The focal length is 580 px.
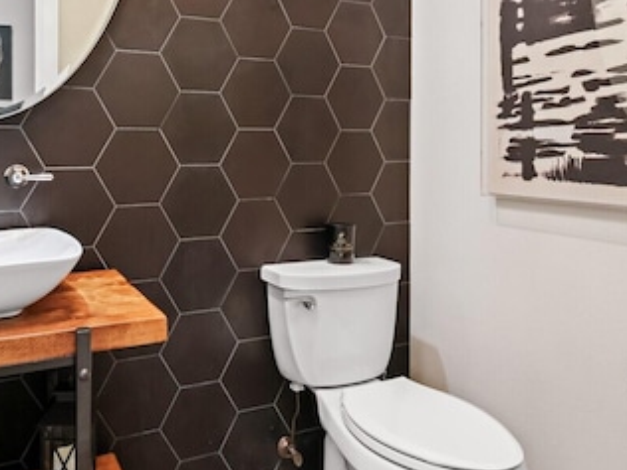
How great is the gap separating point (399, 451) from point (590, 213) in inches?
30.6

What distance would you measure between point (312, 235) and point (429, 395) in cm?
57

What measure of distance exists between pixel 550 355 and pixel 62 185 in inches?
55.6

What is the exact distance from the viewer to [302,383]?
1.78 m

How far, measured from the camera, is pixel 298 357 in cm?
174

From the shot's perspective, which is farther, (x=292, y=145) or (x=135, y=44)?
(x=292, y=145)

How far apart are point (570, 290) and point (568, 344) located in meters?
0.14

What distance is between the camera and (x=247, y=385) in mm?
1849

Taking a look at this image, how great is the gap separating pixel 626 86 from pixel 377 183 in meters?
0.77

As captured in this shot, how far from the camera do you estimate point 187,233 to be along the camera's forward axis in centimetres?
167

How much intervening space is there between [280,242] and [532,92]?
0.84 meters

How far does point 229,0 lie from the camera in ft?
5.39

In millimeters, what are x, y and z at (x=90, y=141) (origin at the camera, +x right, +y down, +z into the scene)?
(-611, -253, 1486)

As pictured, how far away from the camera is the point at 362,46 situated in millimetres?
1921

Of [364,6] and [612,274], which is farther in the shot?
[364,6]

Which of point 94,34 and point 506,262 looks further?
point 506,262

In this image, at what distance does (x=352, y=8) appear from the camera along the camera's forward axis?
6.17 feet

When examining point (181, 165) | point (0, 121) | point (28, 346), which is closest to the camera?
point (28, 346)

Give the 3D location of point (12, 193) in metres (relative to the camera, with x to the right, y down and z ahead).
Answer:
(-0.78, -0.11, 1.40)

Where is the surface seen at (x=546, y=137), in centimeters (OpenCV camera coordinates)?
(62, -27, 166)

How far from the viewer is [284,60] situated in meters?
1.77

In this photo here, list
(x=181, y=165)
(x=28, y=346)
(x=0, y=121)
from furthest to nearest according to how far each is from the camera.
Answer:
(x=181, y=165) > (x=0, y=121) > (x=28, y=346)

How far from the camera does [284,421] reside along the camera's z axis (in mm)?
1938
